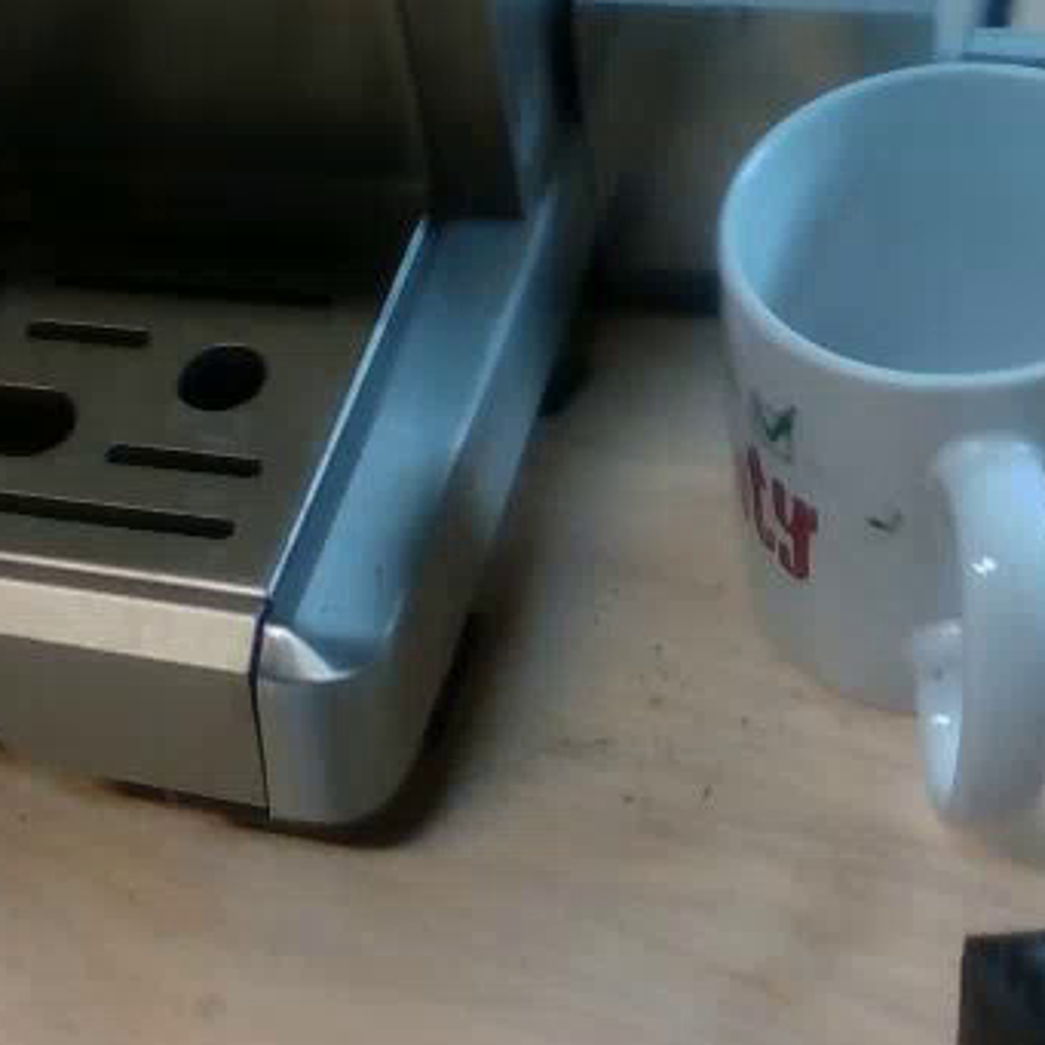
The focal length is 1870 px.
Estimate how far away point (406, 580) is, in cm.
36.0
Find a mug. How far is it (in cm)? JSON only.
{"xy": [865, 510], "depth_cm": 33.3}
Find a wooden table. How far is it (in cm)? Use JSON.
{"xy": [467, 969], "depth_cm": 36.5}
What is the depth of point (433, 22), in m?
0.38
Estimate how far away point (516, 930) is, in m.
0.37
